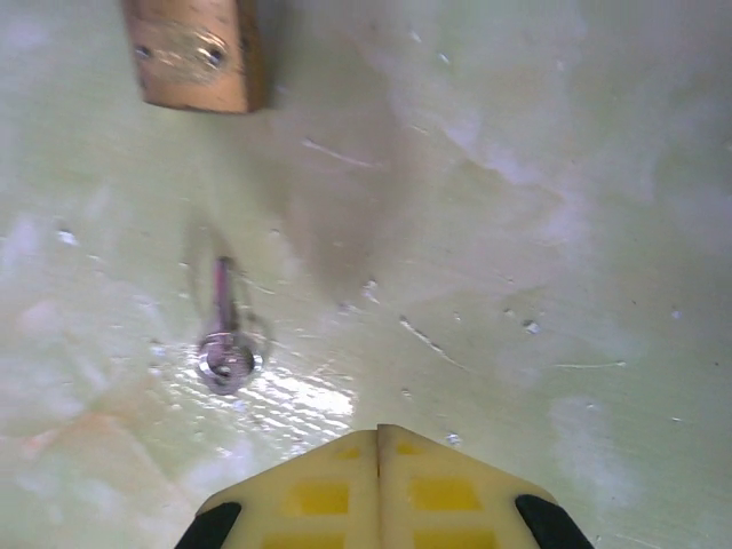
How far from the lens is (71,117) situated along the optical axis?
122mm

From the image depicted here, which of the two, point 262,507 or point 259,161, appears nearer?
point 262,507

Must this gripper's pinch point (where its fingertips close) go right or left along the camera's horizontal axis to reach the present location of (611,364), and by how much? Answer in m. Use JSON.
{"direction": "right", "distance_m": 0.051}

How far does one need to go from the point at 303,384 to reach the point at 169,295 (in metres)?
0.04

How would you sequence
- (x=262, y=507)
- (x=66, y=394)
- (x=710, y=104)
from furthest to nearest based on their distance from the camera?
(x=66, y=394)
(x=710, y=104)
(x=262, y=507)

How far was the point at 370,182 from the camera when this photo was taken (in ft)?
0.34

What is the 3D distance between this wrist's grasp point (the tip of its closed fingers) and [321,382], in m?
0.02

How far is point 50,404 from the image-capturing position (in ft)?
0.42

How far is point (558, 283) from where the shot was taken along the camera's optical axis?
9.7 centimetres

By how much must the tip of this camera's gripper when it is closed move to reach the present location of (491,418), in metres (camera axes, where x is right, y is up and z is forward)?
(0.026, 0.004, 0.009)

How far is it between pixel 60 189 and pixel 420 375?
0.11 meters

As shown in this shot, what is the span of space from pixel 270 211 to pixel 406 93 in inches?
1.69

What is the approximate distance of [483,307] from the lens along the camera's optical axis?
101 mm

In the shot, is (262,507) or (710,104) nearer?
(262,507)

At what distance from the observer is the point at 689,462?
9.3cm

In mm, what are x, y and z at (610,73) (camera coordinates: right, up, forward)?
(51, 43, 93)

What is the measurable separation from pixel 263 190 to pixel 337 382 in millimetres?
51

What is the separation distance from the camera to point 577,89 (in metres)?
0.10

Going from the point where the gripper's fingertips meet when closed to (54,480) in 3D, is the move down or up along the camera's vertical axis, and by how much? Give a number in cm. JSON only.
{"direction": "down", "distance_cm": 2.4}

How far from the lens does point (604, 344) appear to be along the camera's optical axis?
3.76 inches

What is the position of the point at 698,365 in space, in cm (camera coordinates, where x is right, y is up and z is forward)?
(6.9, -1.9, 9.2)

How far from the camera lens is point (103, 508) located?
0.410 feet

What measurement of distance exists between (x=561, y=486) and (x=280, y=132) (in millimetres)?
105

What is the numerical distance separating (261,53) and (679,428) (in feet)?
0.41

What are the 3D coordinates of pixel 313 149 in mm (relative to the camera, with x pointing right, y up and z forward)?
(-13, 30, 108)

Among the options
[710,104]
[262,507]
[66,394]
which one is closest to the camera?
[262,507]
